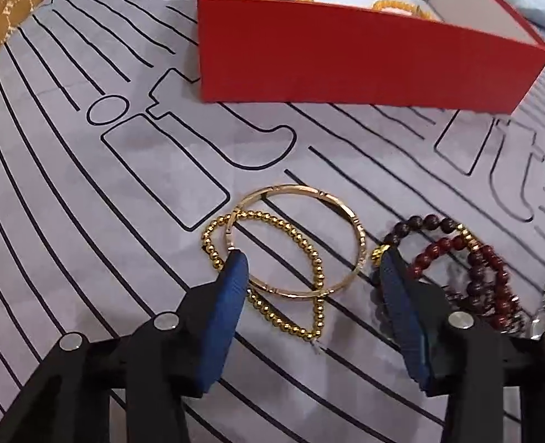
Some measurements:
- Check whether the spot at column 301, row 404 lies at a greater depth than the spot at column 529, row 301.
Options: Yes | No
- No
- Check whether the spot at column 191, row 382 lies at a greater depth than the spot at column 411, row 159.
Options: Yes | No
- No
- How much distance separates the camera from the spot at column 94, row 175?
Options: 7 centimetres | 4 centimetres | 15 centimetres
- 15 centimetres
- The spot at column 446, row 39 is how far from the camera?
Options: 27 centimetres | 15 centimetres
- 15 centimetres
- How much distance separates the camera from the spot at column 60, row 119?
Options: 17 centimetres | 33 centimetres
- 17 centimetres
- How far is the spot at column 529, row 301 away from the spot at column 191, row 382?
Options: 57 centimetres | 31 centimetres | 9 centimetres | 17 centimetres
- 17 centimetres
